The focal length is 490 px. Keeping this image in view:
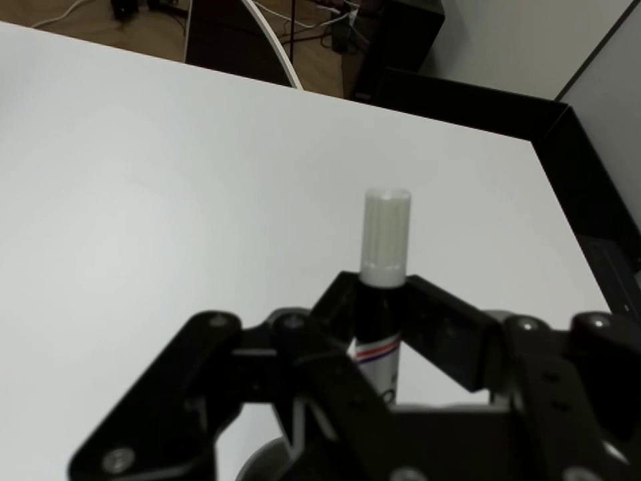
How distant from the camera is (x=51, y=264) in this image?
429mm

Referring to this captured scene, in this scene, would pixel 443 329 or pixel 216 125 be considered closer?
pixel 443 329

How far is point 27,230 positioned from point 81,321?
11.2cm

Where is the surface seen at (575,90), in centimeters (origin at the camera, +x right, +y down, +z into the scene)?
(58.2, -34.4, 116.4)

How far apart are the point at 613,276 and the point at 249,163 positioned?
605 mm

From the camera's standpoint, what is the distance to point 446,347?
12.6 centimetres

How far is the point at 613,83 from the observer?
1054mm

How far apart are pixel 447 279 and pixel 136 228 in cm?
34.2

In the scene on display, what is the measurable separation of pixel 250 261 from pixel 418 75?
0.754m

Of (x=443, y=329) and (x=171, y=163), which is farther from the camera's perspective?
(x=171, y=163)

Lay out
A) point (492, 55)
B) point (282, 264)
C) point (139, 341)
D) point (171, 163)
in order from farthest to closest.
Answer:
point (492, 55)
point (171, 163)
point (282, 264)
point (139, 341)

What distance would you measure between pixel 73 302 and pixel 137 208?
0.123 meters

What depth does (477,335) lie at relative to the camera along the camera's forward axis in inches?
4.93

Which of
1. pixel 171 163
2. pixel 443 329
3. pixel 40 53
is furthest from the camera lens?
pixel 40 53

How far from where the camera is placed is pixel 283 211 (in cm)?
55.6

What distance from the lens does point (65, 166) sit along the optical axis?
503 millimetres

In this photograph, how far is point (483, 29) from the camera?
164.1 cm

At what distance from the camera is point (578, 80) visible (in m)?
1.155

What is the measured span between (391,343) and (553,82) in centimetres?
128.4

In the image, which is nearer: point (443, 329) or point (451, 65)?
point (443, 329)

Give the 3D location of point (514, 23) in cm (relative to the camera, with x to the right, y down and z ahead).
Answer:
(56.1, -63.2, 146.5)

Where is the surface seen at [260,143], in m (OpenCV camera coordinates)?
(-0.077, -0.123, 0.617)

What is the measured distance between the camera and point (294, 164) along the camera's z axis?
0.610m
